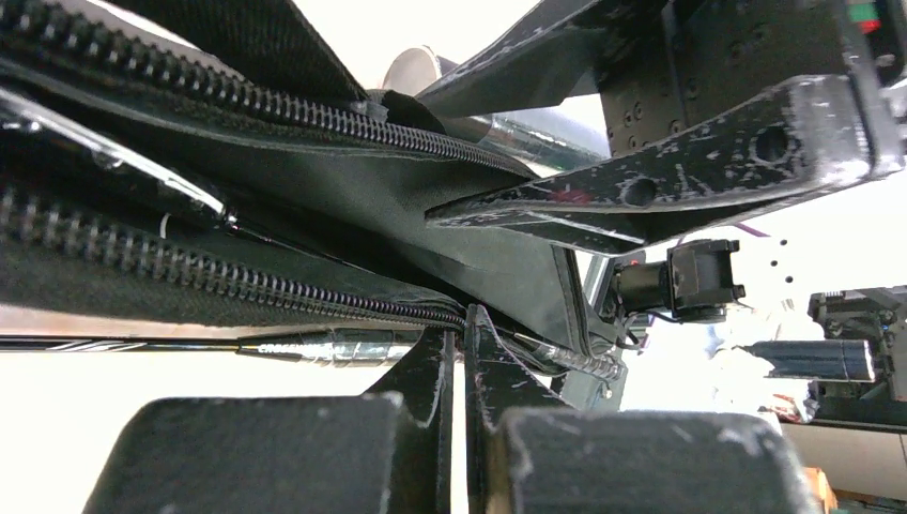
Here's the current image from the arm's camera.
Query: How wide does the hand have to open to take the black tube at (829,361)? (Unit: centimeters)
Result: 6.8 centimeters
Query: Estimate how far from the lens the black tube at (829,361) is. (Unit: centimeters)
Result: 78.6 centimeters
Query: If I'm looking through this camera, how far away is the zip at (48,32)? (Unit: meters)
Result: 0.064 meters
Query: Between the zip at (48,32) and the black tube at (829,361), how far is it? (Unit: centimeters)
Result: 102.2 centimeters
